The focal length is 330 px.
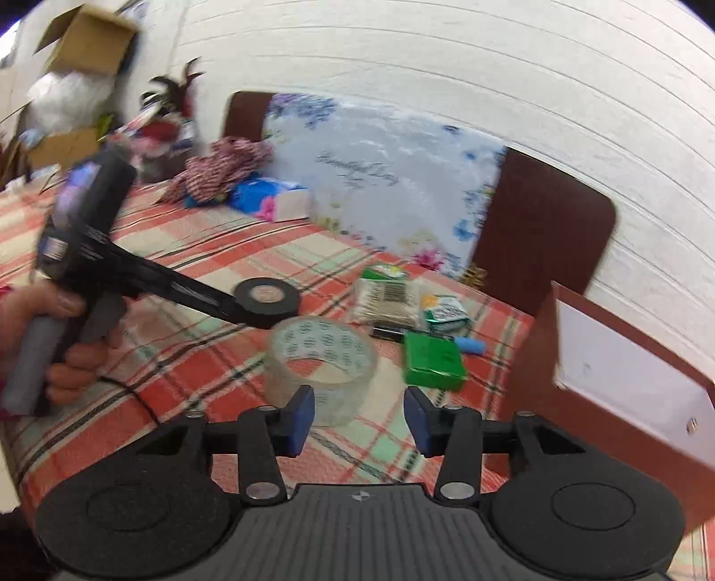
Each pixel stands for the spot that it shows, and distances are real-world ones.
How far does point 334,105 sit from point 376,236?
0.872ft

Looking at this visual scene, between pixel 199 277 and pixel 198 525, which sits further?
pixel 199 277

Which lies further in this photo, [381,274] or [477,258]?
[477,258]

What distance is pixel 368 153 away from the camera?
0.533 metres

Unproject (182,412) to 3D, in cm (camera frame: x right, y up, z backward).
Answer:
(-13.2, -7.2, -20.9)

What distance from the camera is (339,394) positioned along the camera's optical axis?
223 mm

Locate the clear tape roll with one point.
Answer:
(320, 364)

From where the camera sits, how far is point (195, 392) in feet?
0.749

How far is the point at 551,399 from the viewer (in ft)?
0.596

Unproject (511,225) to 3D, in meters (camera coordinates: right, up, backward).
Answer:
(0.233, 0.138, -0.472)

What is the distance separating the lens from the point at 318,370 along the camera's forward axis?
28.9cm

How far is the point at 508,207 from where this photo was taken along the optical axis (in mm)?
464

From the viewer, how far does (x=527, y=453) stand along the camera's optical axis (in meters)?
0.069

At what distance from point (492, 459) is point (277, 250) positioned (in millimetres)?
390

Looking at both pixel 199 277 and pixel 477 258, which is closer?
pixel 199 277

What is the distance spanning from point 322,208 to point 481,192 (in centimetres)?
29.8

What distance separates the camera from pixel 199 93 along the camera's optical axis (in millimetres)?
676

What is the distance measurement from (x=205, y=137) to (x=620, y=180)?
924 millimetres
